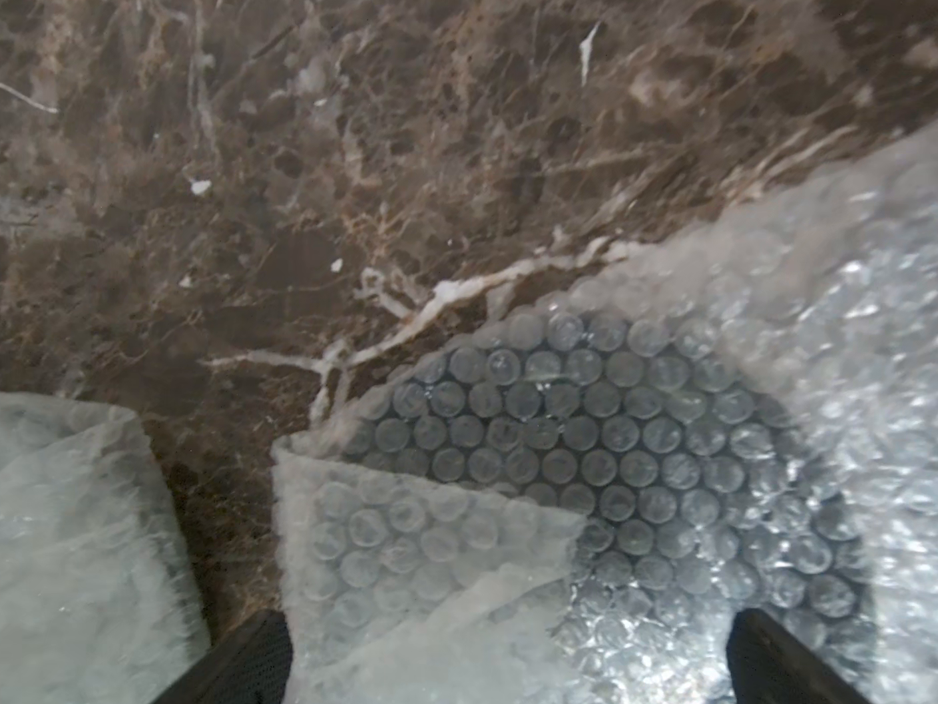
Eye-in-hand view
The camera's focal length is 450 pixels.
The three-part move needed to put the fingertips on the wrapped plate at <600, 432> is 25 millimetres right, 22 millimetres up and 40 millimetres forward.
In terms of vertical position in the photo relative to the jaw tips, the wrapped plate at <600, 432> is further up.
